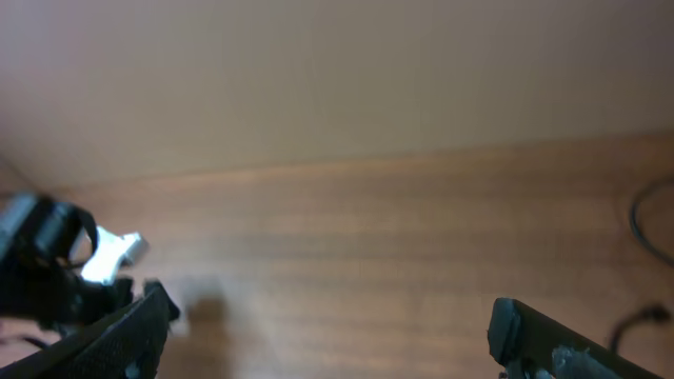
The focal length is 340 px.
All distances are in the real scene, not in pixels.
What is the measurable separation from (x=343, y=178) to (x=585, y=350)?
0.581 meters

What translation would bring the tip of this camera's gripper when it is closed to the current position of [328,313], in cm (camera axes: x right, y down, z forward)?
(-0.7, 13.1, 35.9)

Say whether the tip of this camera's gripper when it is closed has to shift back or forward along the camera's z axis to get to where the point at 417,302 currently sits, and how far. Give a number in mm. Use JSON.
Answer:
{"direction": "forward", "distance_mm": 339}

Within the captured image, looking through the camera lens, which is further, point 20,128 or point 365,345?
point 20,128

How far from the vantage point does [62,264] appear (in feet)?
1.249

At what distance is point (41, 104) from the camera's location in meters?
0.709

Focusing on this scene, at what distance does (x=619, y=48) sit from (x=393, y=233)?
0.410 m

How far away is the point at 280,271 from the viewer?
1.719ft

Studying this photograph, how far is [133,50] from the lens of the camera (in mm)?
590

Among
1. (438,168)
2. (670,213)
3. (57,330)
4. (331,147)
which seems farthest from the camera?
(331,147)

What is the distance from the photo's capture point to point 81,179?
0.864 m

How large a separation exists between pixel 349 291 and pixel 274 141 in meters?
0.346

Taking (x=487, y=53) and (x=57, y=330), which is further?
(x=487, y=53)

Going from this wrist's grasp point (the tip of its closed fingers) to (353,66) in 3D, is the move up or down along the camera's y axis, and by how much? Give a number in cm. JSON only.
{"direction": "up", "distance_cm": 23.1}

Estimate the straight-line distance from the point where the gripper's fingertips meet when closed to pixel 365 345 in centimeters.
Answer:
35.4

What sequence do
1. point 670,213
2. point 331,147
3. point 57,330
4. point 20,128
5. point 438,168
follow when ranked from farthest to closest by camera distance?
point 20,128
point 331,147
point 438,168
point 670,213
point 57,330

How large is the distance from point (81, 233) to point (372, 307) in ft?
1.183

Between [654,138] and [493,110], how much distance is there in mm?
245

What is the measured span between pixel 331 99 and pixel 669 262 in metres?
0.505

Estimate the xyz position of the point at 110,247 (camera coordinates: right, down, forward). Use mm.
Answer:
(-298, 79, 452)

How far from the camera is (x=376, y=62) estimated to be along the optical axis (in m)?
0.539

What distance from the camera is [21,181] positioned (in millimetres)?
886

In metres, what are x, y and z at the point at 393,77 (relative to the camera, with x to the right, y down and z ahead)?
(0.096, -0.180, 0.552)

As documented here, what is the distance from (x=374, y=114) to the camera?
605 millimetres

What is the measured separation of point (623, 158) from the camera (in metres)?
0.515

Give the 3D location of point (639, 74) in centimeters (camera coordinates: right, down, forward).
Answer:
(44.6, -16.6, 49.3)

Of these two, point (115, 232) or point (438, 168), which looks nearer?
point (438, 168)
